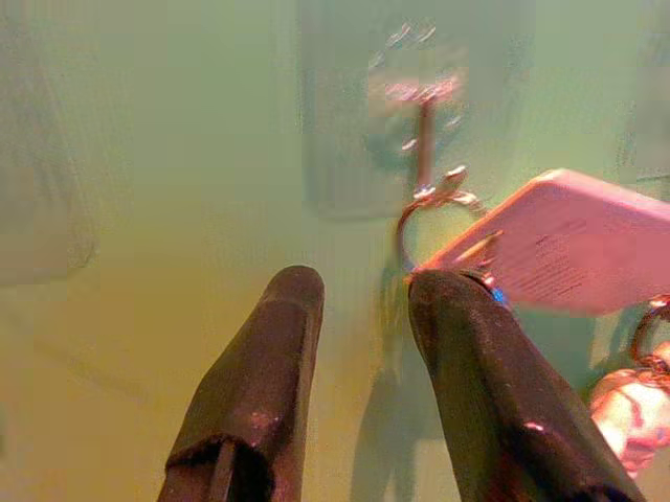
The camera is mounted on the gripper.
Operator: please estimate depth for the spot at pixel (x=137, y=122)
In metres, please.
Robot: ~0.087 m
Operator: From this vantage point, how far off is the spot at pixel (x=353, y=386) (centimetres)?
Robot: ~12.8 cm
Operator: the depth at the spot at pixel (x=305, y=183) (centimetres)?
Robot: ~10.1 cm
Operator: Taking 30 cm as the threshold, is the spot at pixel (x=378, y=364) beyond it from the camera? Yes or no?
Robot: no
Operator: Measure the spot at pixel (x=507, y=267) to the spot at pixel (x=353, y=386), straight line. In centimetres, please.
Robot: ~5.7 cm
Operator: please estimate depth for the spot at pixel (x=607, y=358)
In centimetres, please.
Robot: ~16.0 cm
